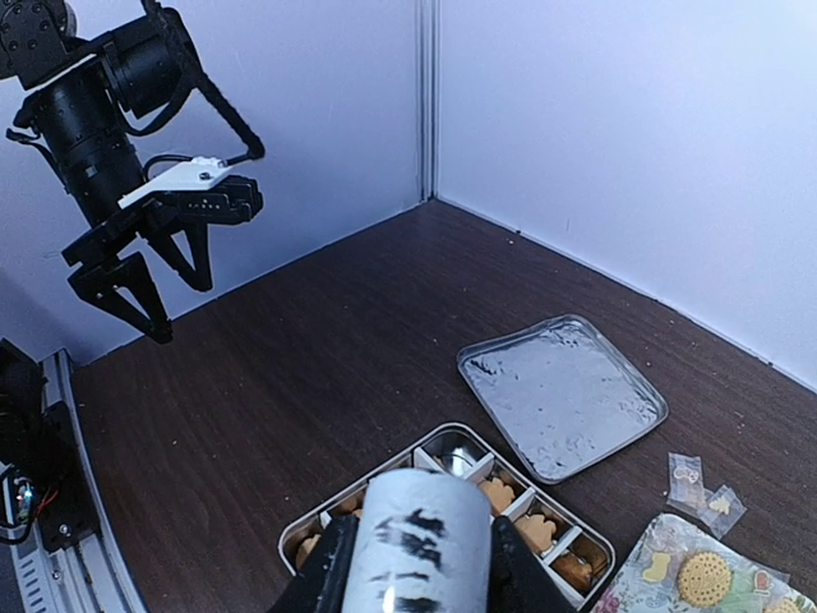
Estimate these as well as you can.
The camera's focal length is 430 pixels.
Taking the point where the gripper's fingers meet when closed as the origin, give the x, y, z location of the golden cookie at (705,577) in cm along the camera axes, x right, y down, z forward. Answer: 23.6, 17.0, 15.7
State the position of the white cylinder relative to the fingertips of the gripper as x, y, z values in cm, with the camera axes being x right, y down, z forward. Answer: -0.1, -1.5, -3.4
